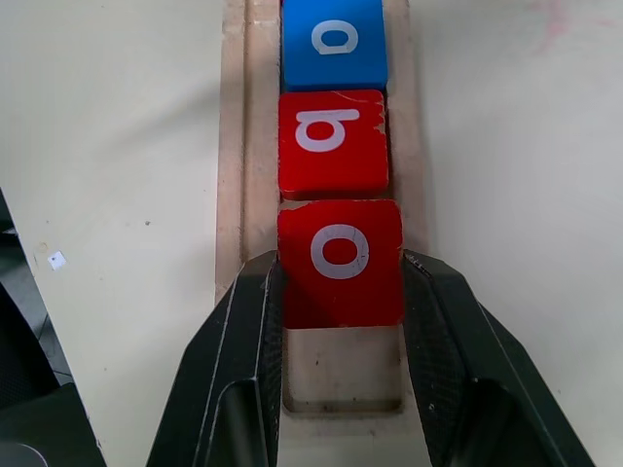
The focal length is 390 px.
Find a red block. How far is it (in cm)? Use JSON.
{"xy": [341, 247], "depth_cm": 9.6}
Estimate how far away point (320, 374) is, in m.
0.113
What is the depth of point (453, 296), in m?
0.071
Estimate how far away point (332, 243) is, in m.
0.096
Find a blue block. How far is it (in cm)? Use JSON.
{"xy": [334, 38], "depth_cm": 11.8}
